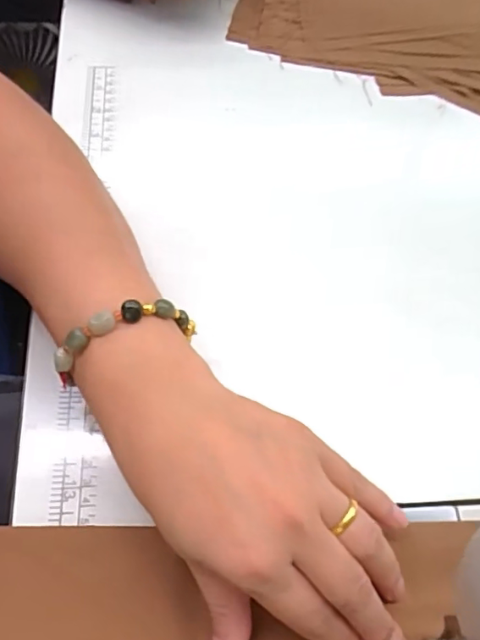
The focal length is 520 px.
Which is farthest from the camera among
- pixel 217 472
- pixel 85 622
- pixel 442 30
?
pixel 442 30

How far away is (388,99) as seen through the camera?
17.38 inches

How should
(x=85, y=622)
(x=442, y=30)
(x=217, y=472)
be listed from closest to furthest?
(x=217, y=472)
(x=85, y=622)
(x=442, y=30)

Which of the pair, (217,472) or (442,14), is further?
(442,14)

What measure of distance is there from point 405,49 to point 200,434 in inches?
15.01

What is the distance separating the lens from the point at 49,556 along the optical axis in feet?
0.798

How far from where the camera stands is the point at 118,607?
0.234 metres

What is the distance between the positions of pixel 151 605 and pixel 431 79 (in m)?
0.436

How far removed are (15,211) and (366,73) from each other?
1.037 ft

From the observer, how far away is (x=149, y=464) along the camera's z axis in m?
0.221

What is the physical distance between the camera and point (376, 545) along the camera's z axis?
22.3 cm

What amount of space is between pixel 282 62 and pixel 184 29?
87 millimetres

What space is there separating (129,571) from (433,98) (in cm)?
41.0

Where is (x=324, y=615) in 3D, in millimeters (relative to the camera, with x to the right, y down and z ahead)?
(35, 124, 211)

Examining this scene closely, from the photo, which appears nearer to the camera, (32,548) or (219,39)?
(32,548)

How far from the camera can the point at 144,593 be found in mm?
239

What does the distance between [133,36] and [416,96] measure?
233 mm

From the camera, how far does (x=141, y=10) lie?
45.6cm

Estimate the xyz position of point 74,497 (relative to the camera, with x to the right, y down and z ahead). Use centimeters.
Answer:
(-8.6, 9.3, 26.2)

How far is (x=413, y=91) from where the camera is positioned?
17.42 inches

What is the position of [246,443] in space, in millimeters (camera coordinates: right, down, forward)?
(2, 54, 221)

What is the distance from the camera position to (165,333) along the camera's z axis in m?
0.251
